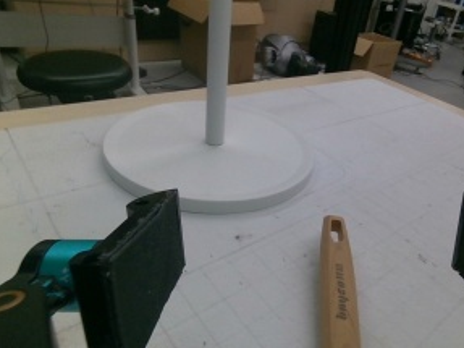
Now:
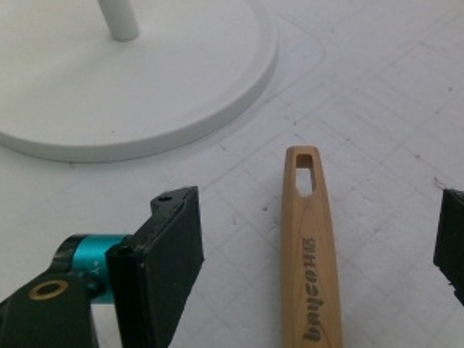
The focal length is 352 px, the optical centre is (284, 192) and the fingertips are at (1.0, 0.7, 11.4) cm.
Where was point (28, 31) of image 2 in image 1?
[152, 131]
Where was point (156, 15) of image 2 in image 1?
[236, 134]
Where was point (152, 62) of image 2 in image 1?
[231, 160]
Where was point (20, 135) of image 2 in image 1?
[146, 187]
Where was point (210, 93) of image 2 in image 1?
[270, 182]
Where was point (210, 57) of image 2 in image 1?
[270, 163]
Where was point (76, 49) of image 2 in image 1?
[182, 145]
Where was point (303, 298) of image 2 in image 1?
[335, 295]
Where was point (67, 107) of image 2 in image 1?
[175, 177]
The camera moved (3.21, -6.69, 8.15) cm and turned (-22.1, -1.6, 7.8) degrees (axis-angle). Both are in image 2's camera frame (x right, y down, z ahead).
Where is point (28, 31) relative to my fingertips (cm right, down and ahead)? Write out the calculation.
Match in image 1: (152, 131)
Lens distortion: small
Corrected for the turn = (152, 131) rotated by (22.1, 1.6, -7.8) degrees = (127, -3)
Disparity in x = 127 − 28 = 99 px
Pixels from centre = 127 − 284 = -157 px
Depth = (focal length × move right − pixels from centre × move ahead) ÷ disparity = (352 × 3.21 − (-157) × 8.15) ÷ 99 = (1129.92 − (-1279.55)) ÷ 99 = 2409.47 ÷ 99 = 24.3 cm
Right of the camera ≈ -17.9 cm
Down from the camera ≈ -11.2 cm
From the fingertips = (right, down, depth) − fingertips = (-17.9, -11.2, 24.3) − (1.0, 0.7, 11.4) = (-18.9, -11.9, 12.9) cm
Would the fingertips close on that exact spot? no
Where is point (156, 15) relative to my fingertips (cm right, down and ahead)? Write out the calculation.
Match in image 1: (236, 134)
Lens distortion: small
Corrected for the turn = (236, 134) rotated by (22.1, 1.6, -7.8) degrees = (221, -14)
Disparity in x = 221 − 156 = 65 px
Pixels from centre = 221 − 284 = -63 px
Depth = (focal length × move right − pixels from centre × move ahead) ÷ disparity = (352 × 3.21 − (-63) × 8.15) ÷ 65 = (1129.92 − (-513.45)) ÷ 65 = 1643.37 ÷ 65 = 25.3 cm
Right of the camera ≈ -9.3 cm
Down from the camera ≈ -12.9 cm
From the fingertips = (right, down, depth) − fingertips = (-9.3, -12.9, 25.3) − (1.0, 0.7, 11.4) = (-10.3, -13.6, 13.9) cm
Would the fingertips close on that exact spot? no
